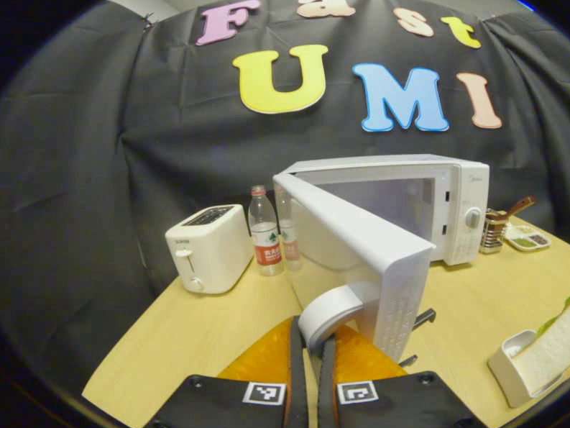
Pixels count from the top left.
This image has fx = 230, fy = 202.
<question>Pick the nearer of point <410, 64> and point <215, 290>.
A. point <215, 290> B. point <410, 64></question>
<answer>A.</answer>
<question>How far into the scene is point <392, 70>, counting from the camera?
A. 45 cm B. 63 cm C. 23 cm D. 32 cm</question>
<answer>B.</answer>
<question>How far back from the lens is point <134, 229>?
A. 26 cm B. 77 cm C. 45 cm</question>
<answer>B.</answer>
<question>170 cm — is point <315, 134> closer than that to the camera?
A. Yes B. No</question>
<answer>A.</answer>
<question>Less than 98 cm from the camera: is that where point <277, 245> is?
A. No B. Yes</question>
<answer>B.</answer>
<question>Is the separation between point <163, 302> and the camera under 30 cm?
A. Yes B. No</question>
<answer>B.</answer>
